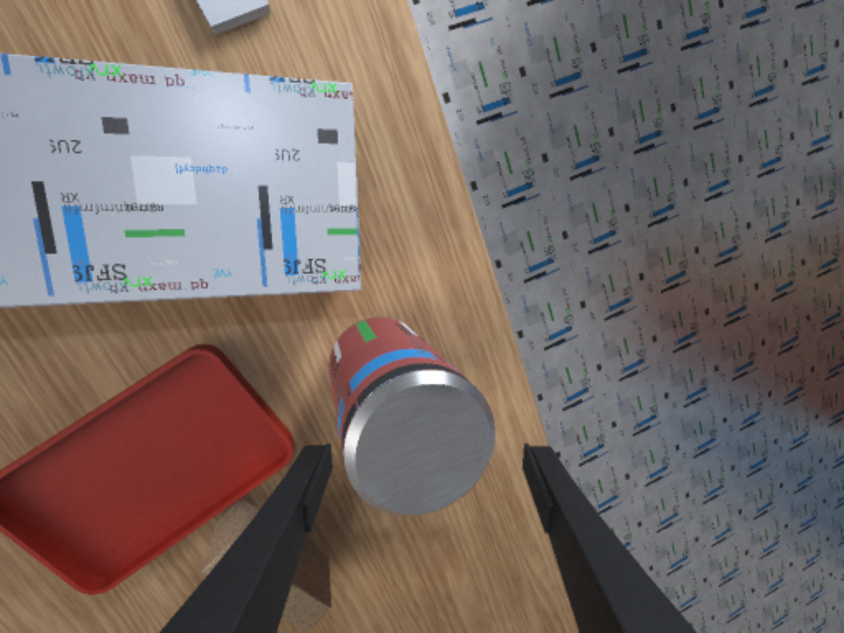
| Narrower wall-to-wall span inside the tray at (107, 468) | 8.9 cm |
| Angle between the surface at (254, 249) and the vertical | 90° |
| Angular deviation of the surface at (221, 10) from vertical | 89° |
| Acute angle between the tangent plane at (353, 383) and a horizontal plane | 90° |
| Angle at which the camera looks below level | 71° |
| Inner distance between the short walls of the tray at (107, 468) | 14.4 cm |
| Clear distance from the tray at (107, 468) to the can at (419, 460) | 4.1 cm |
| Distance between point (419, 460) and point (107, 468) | 20.8 cm |
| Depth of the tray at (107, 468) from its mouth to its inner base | 1.1 cm |
